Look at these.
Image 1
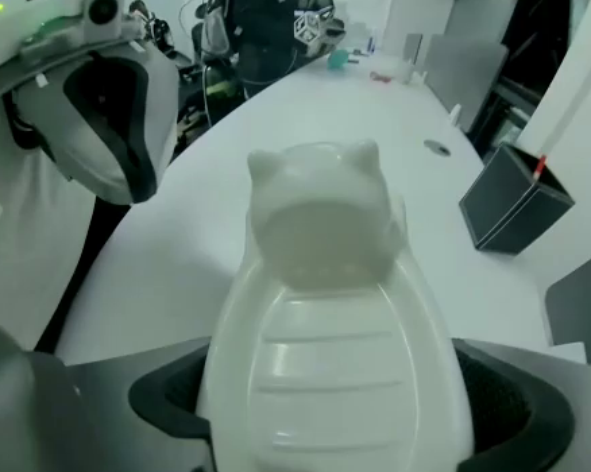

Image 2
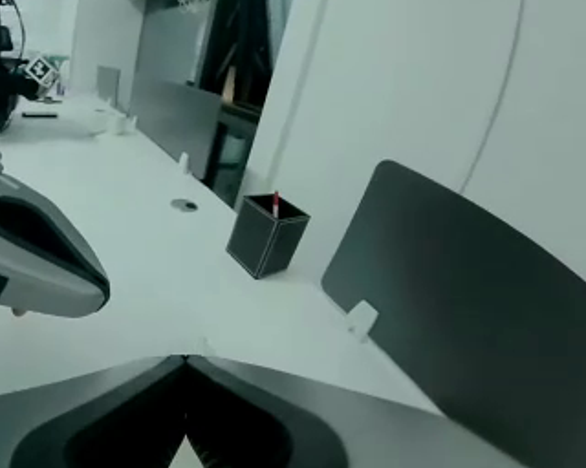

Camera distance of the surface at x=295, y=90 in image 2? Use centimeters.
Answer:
68.4
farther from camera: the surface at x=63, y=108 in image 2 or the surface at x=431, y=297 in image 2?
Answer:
surface at x=63, y=108 in image 2
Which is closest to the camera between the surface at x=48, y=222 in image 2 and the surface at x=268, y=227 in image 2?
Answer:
surface at x=48, y=222 in image 2
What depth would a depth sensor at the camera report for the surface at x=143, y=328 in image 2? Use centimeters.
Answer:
28.7
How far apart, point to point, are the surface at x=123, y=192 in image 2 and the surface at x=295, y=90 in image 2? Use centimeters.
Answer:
50.4
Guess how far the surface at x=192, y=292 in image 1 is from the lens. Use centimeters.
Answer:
18.8
